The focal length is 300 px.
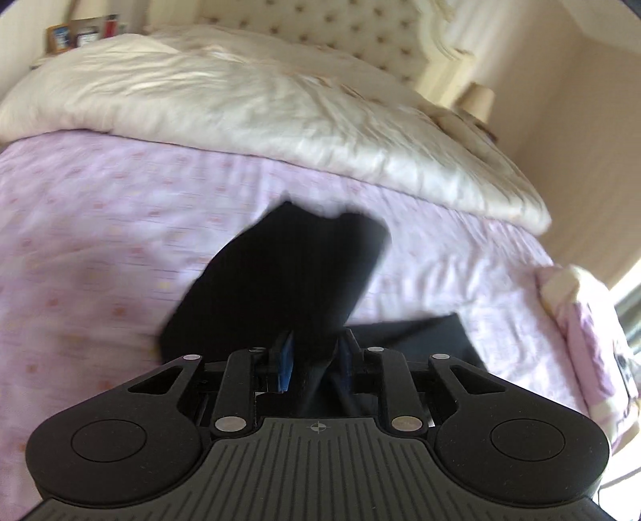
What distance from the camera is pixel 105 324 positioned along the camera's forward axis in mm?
232

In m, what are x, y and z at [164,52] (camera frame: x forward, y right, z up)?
(0.643, -0.486, 0.659)

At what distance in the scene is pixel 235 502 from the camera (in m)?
0.037

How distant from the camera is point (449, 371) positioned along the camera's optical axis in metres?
0.081

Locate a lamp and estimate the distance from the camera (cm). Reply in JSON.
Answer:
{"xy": [476, 100], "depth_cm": 164.2}

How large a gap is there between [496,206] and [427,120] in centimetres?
59.2

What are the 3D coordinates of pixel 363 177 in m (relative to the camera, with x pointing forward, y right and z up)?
(0.634, 0.096, 0.193)

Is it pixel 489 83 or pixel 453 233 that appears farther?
pixel 489 83

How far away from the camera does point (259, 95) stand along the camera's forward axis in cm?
61.3

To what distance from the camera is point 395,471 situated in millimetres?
45

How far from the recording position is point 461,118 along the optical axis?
1.156 m

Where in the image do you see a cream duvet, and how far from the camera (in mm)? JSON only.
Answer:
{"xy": [240, 103], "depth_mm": 519}

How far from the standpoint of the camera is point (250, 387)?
2.92 inches

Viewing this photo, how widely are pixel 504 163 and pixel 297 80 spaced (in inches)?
35.96

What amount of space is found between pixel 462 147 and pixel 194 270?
44.93 inches

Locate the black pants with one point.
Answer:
[280,275]

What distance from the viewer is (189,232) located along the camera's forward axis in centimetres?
35.7

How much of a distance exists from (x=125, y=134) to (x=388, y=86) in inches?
48.50

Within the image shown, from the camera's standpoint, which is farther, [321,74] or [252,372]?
[321,74]
